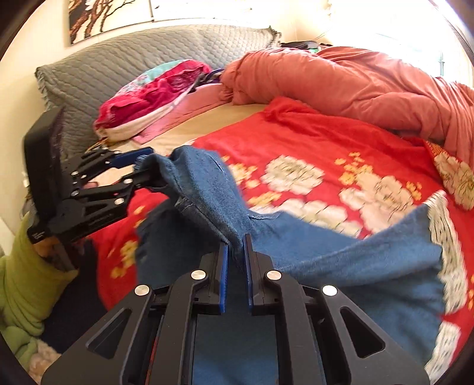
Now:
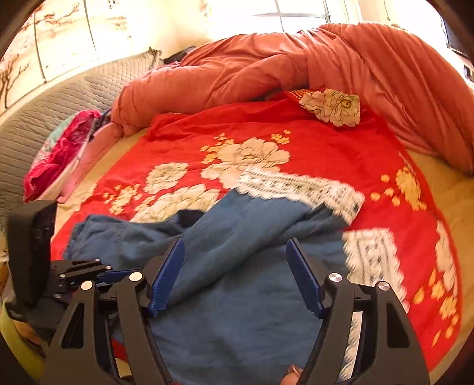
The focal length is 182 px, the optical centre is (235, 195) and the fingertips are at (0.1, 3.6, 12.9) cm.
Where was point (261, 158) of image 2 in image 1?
[400, 207]
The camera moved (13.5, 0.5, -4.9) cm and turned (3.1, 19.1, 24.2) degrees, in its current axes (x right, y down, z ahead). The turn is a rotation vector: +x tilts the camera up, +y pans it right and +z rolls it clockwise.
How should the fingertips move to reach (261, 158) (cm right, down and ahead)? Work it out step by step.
Same point in image 1: (400, 207)
Lens distortion: too large to triangulate
Depth by eye ≈ 34.9 cm
Right of the camera ≈ 5.1 cm
Down from the camera ≈ -7.3 cm
From the fingertips = (right, down, depth) - fingertips = (5.1, -7.3, 34.9) - (0.1, 3.6, 12.9) = (5.0, -10.9, 22.0) cm
Between the fingers? no
